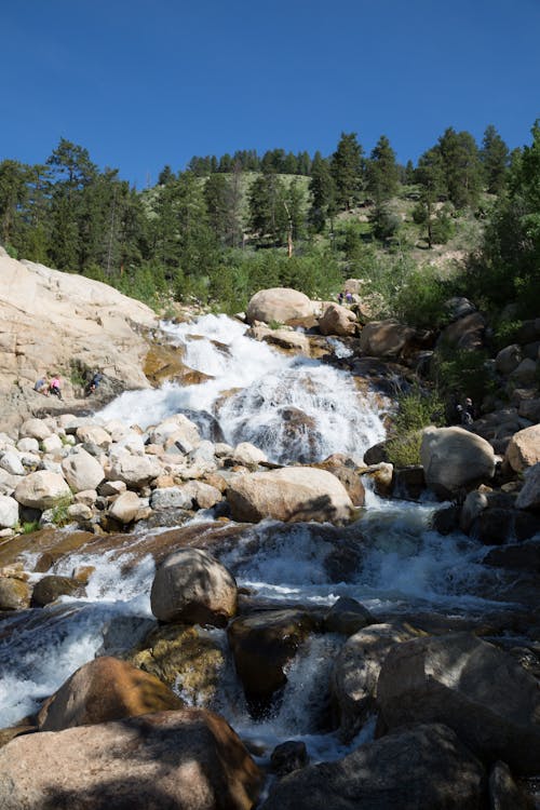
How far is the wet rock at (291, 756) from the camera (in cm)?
399.6
